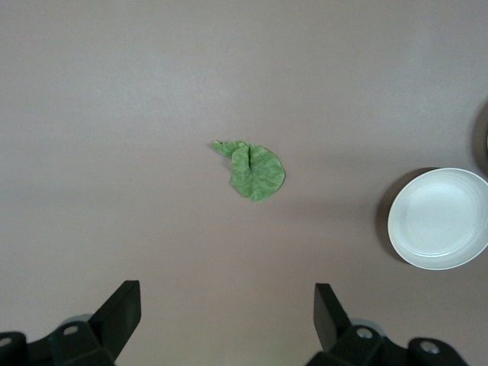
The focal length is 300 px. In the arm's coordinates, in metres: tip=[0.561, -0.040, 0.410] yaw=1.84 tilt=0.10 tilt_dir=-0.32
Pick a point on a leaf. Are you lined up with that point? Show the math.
Leaf: at (258, 171)
Going straight down, the gripper lands at: (253, 182)
Offset right in the image ≈ 0.010 m
Offset up in the image ≈ 0.020 m
Image right, in the arm's axes = (cos(yaw), sin(yaw)) = (cos(1.84), sin(1.84)) = (-0.266, 0.964)
Image up, in the arm's axes = (-sin(yaw), cos(yaw)) = (-0.964, -0.266)
Move = offset right × image right + offset up × image up = 0.010 × (-0.266, 0.964) + 0.020 × (-0.964, -0.266) = (-0.022, 0.004) m
Goal = tip + move = (0.561, -0.040) + (-0.022, 0.004) = (0.539, -0.036) m
Length of the move = √((-0.022)² + 0.004²) = 0.022 m
Lined up (within 0.02 m)? 0.022 ≥ 0.02, so no
